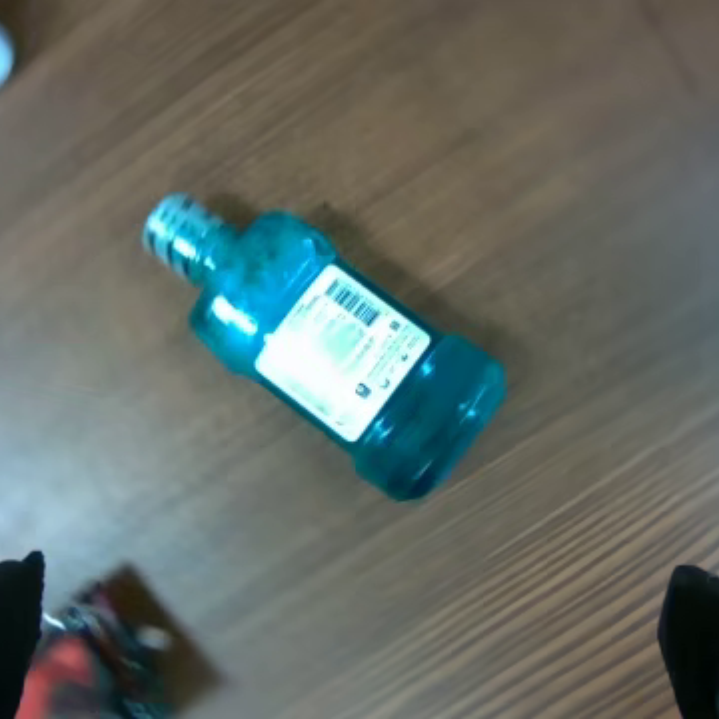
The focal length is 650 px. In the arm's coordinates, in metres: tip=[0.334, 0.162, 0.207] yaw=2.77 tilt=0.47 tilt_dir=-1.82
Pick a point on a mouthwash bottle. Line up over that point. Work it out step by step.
Mouthwash bottle: pixel (388, 380)
Where the gripper would land: (379, 453)
Error right in the image ≈ 0.004 m
Error up in the image ≈ 0.032 m
Image right, in the arm's axes = (cos(yaw), sin(yaw)) = (cos(2.77), sin(2.77)) = (-0.932, 0.363)
Image up, in the arm's axes = (-sin(yaw), cos(yaw)) = (-0.363, -0.932)
Move = error right * image right + error up * image up = 0.004 * (-0.932, 0.363) + 0.032 * (-0.363, -0.932) = (-0.015, -0.028) m
New position = tip + move = (0.334, 0.162) + (-0.015, -0.028) = (0.319, 0.134) m
Distance to move = sqrt((-0.015)^2 + (-0.028)^2) = 0.032 m
Lined up already (within 0.02 m)? 0.032 >= 0.02, so no
